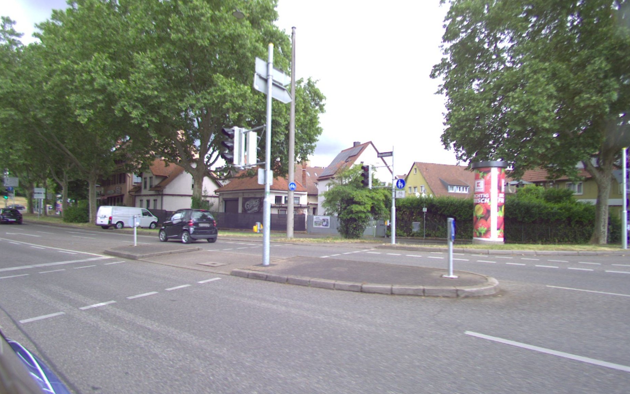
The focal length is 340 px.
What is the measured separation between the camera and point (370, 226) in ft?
72.9

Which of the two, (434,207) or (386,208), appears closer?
(386,208)

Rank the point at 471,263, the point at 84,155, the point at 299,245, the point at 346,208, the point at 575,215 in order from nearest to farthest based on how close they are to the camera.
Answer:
the point at 471,263, the point at 299,245, the point at 346,208, the point at 575,215, the point at 84,155

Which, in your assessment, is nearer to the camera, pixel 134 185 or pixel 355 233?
pixel 355 233

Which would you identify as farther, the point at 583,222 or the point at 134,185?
the point at 134,185

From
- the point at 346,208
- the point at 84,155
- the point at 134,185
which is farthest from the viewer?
the point at 134,185

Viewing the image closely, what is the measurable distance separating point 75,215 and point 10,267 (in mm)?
29428

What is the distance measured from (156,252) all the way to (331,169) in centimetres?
1434

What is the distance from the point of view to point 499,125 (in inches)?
734

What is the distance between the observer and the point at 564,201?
31.0 metres

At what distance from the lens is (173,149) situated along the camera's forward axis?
27.4 m

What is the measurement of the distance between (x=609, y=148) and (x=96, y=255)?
26.9 metres

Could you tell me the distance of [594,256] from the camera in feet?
39.2

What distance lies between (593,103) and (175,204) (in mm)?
36493

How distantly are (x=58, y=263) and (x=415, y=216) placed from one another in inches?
993

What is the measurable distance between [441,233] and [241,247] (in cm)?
2010

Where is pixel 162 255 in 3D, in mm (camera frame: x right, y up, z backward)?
(-4651, -1733, -10268)

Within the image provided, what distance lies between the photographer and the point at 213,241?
1468 centimetres

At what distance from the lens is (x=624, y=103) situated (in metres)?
16.3

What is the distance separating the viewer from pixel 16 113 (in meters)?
24.3

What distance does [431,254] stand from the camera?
38.3 ft

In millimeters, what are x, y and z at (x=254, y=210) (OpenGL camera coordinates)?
(-6086, -1362, -34353)

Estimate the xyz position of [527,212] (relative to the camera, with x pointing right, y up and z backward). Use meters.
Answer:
(17.10, -1.18, -27.81)
